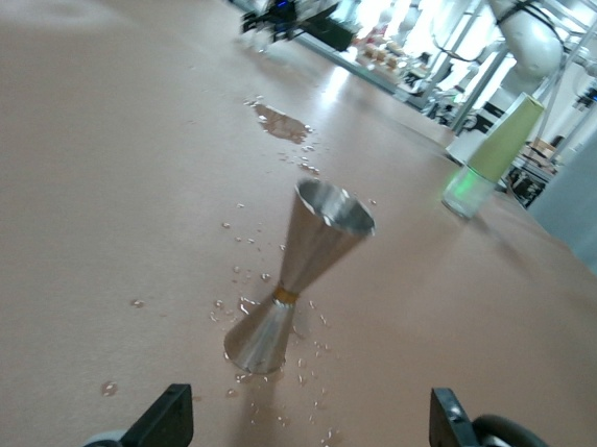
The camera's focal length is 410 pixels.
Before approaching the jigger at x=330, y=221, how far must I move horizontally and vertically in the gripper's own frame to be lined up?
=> 0.007m to the right, then 0.075m up.
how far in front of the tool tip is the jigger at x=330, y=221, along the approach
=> Approx. 0.039m.
